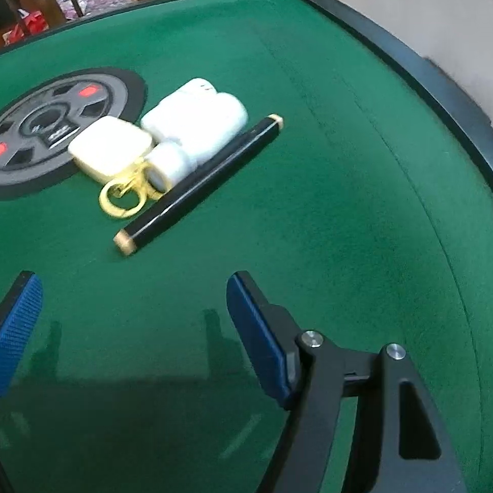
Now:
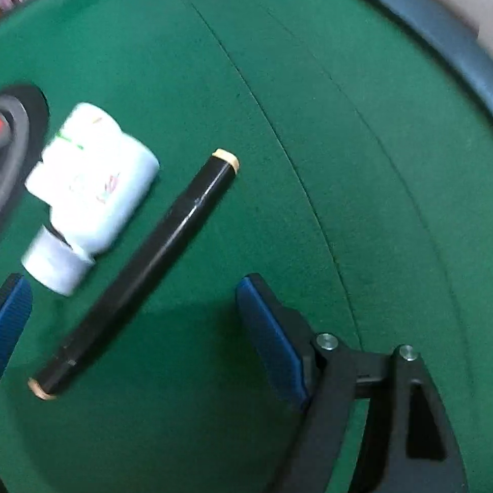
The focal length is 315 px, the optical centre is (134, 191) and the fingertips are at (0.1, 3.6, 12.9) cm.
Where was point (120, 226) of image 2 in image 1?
[221, 147]
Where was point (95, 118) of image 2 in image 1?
[205, 88]
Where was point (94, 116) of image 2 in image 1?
[205, 87]
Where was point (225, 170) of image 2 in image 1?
[273, 125]
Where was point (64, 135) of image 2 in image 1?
[184, 90]
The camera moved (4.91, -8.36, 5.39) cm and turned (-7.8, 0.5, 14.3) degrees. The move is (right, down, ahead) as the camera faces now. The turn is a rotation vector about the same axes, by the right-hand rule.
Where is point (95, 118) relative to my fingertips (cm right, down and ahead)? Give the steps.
Same point in image 1: (205, 88)
Lens distortion: too large to triangulate
Estimated depth ≈ 16.5 cm
Right of the camera = (x − centre x) × depth / focal length = (95 − 134) × 16.5 / 315 = -2.0 cm
Down from the camera = (y − centre y) × depth / focal length = (118 − 191) × 16.5 / 315 = -3.8 cm
From the fingertips = (right, down, depth) − fingertips = (-2.0, -3.8, 16.5) − (0.1, 3.6, 12.9) = (-2.1, -7.4, 3.6) cm
Between the fingers? no
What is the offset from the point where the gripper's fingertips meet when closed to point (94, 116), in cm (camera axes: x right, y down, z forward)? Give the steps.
Same point in image 1: (205, 87)
Lens distortion: too large to triangulate
Estimated depth ≈ 16.6 cm
Right of the camera = (x − centre x) × depth / focal length = (94 − 134) × 16.6 / 315 = -2.1 cm
Down from the camera = (y − centre y) × depth / focal length = (116 − 191) × 16.6 / 315 = -4.0 cm
From the fingertips = (right, down, depth) − fingertips = (-2.1, -4.0, 16.6) − (0.1, 3.6, 12.9) = (-2.2, -7.6, 3.7) cm
Between the fingers? no
